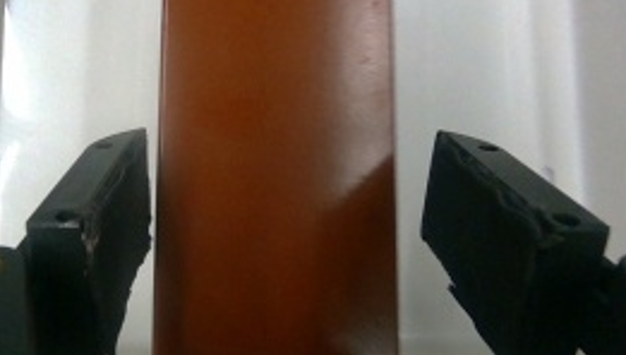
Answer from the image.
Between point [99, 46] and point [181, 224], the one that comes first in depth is point [181, 224].
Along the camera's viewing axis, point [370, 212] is 11 centimetres out.
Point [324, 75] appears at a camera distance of 11 centimetres.
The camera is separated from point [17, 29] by 14 centimetres.
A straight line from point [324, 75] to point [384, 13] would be 2 centimetres long.
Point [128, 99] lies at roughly 15 centimetres from the camera.
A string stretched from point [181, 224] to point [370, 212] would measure 4 centimetres.
